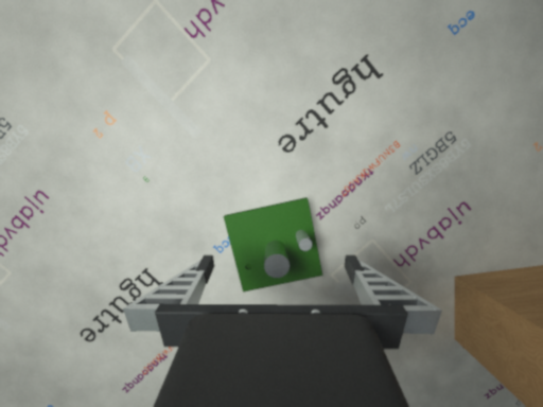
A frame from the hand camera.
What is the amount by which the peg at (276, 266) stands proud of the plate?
About 3.6 cm
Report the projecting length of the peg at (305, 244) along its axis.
About 2.6 cm
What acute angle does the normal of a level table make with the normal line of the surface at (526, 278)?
About 90°
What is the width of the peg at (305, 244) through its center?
About 1.1 cm
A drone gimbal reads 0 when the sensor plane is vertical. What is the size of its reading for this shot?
About 81°
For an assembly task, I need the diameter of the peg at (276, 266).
About 2.1 cm
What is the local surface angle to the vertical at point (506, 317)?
About 0°
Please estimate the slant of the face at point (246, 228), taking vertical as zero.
About 90°
